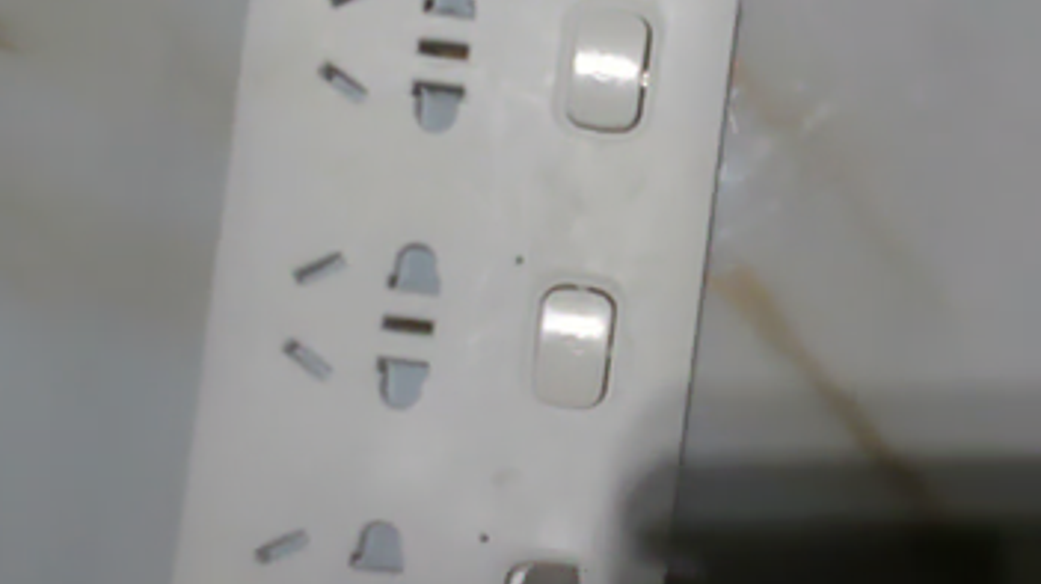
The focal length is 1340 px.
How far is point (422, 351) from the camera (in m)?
0.20
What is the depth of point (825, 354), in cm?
23.1
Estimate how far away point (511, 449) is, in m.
0.20
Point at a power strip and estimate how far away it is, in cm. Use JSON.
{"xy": [458, 280], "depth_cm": 20.2}
